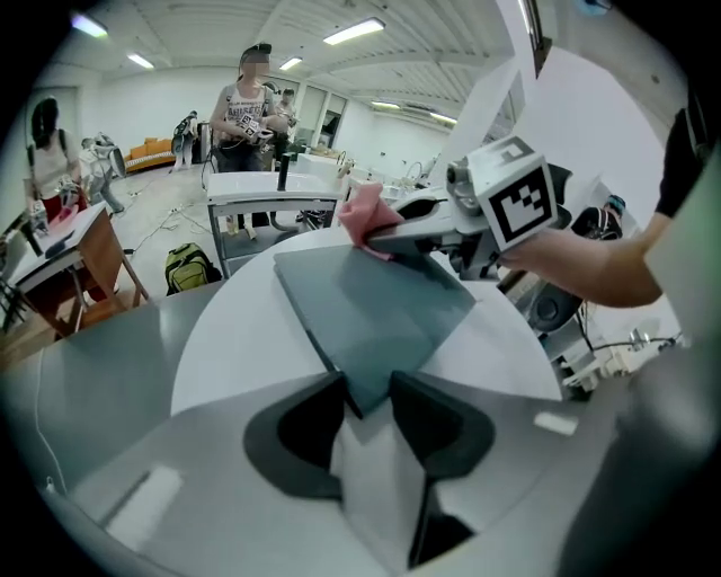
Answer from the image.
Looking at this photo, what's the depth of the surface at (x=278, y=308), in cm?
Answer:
approx. 12.9 centimeters
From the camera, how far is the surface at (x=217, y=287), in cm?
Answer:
approx. 78.3 centimeters
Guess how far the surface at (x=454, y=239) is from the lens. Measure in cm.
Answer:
approx. 15.9 centimeters
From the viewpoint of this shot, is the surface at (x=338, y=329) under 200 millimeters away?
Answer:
yes
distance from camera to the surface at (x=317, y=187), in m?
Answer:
approx. 0.921 meters
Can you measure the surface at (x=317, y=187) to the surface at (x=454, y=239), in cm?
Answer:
approx. 101.6 centimeters
